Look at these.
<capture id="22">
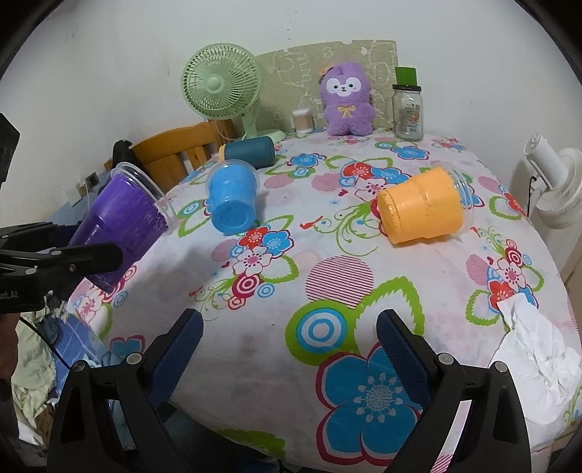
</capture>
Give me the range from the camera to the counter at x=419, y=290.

0.159 metres

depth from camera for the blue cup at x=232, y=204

0.239 metres

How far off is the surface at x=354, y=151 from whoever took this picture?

0.412 metres

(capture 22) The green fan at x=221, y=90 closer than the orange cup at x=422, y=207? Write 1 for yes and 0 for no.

0

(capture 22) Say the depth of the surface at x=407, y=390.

0.069 metres

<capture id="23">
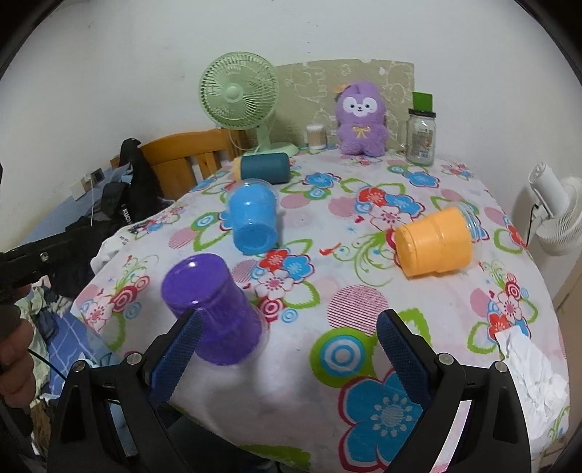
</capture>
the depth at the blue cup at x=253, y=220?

0.247 metres

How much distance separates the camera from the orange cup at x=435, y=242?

0.179 metres

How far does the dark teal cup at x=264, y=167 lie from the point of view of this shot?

0.422 metres

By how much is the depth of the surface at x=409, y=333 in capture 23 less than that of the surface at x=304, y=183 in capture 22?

0.255 metres

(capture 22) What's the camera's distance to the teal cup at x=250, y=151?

0.407 metres

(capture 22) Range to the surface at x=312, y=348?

0.147 metres

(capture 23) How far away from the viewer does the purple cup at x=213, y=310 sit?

0.133 metres

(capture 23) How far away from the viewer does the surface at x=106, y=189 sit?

0.798 metres

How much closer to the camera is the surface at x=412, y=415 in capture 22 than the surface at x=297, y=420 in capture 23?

0.034 metres

